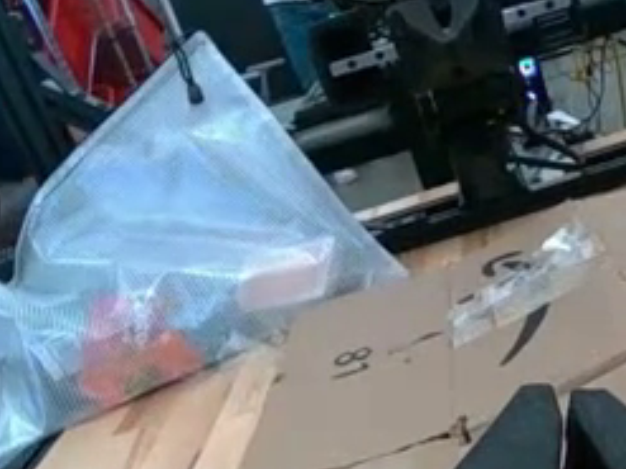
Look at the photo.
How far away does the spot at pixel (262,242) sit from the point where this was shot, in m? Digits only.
0.692
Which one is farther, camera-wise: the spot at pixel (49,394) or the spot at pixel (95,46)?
spot at pixel (95,46)
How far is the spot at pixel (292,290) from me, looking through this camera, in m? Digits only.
0.668
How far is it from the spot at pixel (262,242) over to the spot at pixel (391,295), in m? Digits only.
0.118
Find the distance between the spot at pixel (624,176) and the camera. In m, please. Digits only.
0.717
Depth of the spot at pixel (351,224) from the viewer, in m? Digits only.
0.690
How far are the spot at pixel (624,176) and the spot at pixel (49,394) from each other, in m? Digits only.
0.512
